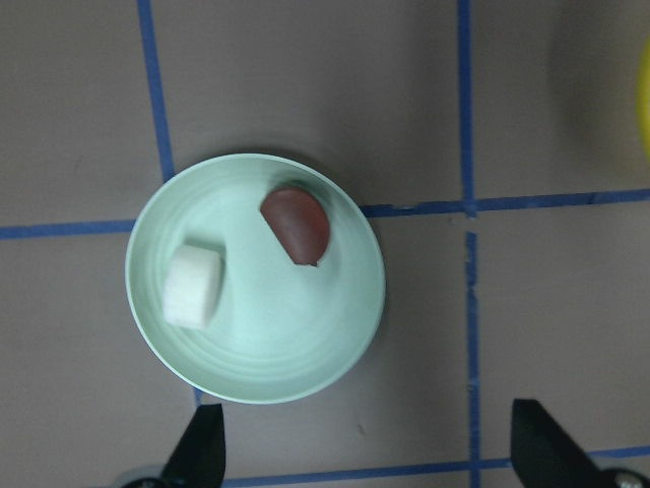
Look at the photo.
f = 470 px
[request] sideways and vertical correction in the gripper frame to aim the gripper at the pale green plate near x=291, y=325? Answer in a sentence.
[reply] The gripper should go 44 mm to the left and 37 mm down.
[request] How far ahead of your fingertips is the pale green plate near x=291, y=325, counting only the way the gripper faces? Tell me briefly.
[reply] About 234 mm along the axis.
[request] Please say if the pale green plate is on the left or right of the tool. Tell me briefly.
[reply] Left for the pale green plate.
